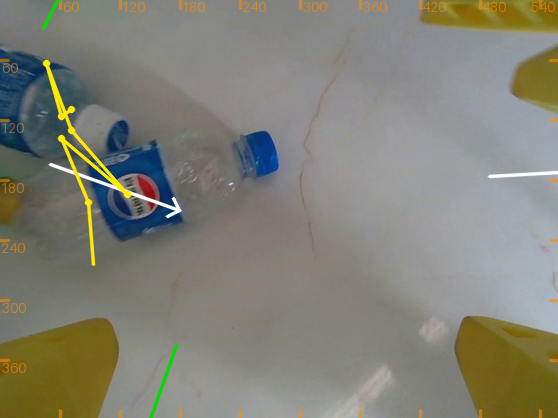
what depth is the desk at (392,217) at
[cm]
approx. 25.5 cm
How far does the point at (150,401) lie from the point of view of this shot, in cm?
approx. 23.1 cm
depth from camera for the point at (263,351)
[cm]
approx. 23.8 cm
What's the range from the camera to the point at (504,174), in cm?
approx. 26.3 cm
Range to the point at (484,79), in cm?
approx. 27.5 cm
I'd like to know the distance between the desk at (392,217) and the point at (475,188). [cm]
approx. 6.9 cm
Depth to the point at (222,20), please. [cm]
approx. 27.5 cm
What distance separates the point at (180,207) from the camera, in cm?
approx. 20.8 cm
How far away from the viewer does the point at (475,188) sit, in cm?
approx. 26.0 cm
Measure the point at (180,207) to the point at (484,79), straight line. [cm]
approx. 25.7 cm
